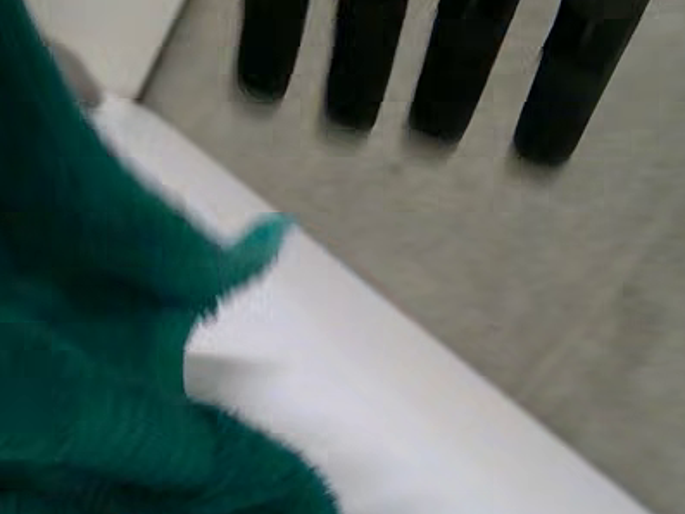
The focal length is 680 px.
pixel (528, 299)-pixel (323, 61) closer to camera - pixel (528, 299)
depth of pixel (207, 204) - 55.4 cm
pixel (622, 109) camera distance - 53.8 cm
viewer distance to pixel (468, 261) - 58.4 cm
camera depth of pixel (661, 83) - 52.5 cm
